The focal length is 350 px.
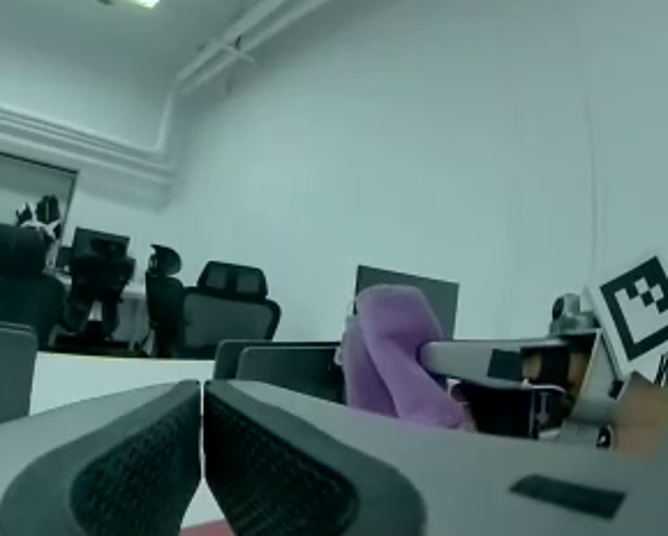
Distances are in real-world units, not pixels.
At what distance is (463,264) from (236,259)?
1.592 m

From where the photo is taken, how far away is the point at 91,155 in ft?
8.785

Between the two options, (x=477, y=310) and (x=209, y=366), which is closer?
(x=209, y=366)

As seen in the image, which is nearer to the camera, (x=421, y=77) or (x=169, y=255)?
(x=421, y=77)

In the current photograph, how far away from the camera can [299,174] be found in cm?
222.1

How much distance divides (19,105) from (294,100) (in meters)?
2.362

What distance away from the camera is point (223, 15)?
247.7 centimetres

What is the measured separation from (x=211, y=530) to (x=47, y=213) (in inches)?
103.41

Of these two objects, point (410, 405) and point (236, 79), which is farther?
point (236, 79)

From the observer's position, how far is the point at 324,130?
2.107m

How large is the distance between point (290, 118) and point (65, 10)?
7.960 feet

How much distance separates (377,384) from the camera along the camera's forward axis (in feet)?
0.958

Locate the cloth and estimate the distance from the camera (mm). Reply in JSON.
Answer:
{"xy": [396, 352], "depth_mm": 283}

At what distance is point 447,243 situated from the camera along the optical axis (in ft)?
5.213

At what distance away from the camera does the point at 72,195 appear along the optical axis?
2.711m

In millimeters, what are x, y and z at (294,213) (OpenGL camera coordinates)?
(-237, 340, -2209)

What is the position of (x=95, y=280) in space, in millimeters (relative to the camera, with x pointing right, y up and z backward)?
(-1786, -155, -2267)

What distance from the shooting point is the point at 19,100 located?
188.6 cm
